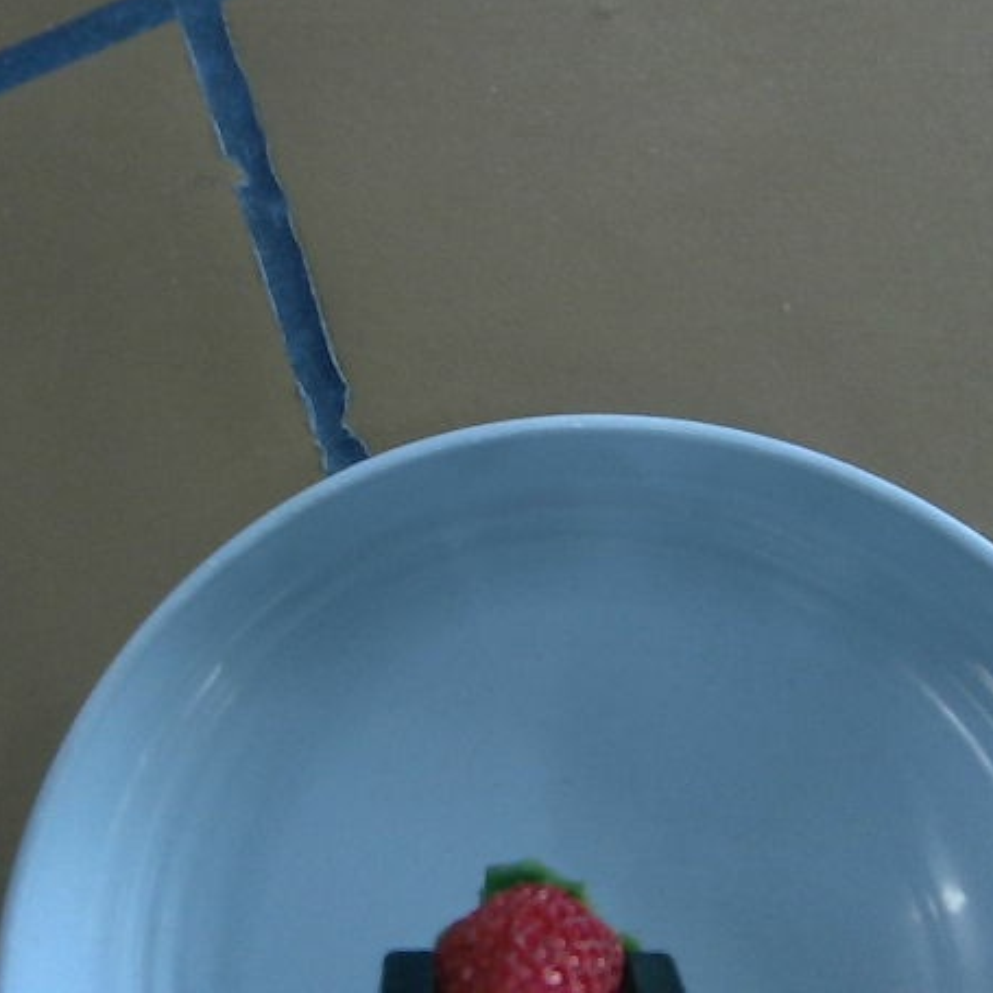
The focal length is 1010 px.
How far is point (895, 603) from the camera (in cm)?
16.8
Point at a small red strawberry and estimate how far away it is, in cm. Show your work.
Position in the image: (535, 939)
Edge pixels: (448, 927), (609, 927)
Apparent size = 609 - 448 = 161 px
Physical size ≈ 2.4 cm
Depth = focal length * physical size / apparent size = 1010 * 2.4 / 161 = 15.1 cm
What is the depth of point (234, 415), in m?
0.205
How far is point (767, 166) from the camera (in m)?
0.196
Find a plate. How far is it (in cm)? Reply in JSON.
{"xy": [686, 664], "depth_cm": 18.1}
